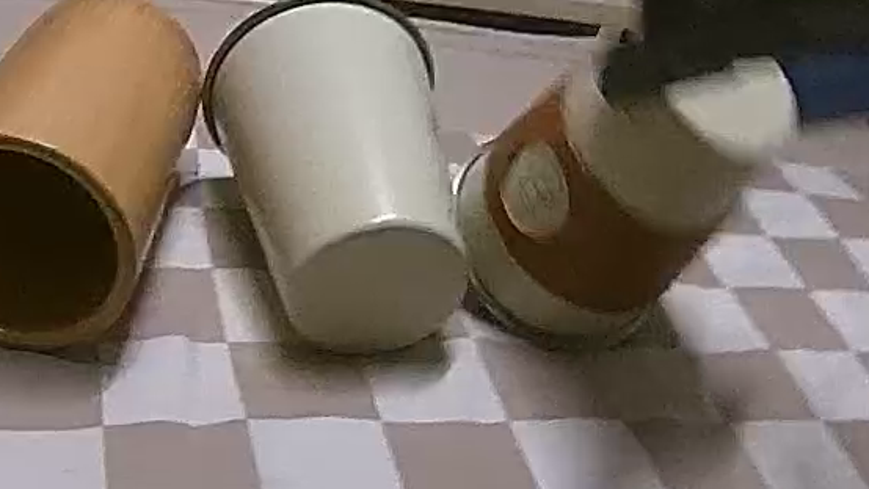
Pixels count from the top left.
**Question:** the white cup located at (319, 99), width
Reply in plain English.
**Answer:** From the image, the width of the white cup located at (319, 99) is estimated at 6.5 centimetres.

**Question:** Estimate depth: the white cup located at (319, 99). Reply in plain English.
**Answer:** The white cup located at (319, 99) lies at roughly 37.3 centimetres from the camera.

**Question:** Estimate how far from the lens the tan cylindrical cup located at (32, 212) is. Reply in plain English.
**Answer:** The picture puts the tan cylindrical cup located at (32, 212) at a depth of 36.3 centimetres.

